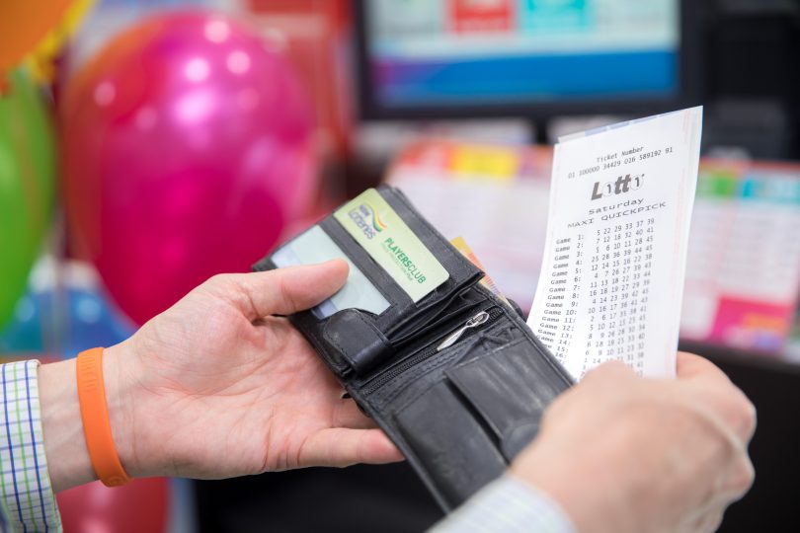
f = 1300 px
estimated width of the black leather wallet (inches): 4.3
the loyalty card at 327,252 longest visible dimension (inches): 3.0
the loyalty card at 327,252 z-depth (inches): 35.0
the pink balloon at 183,157 distance from viewpoint (inches): 45.6
the orange silicone wristband z distance from camera (inches): 33.4
the loyalty card at 327,252 est. width (inches): 1.8
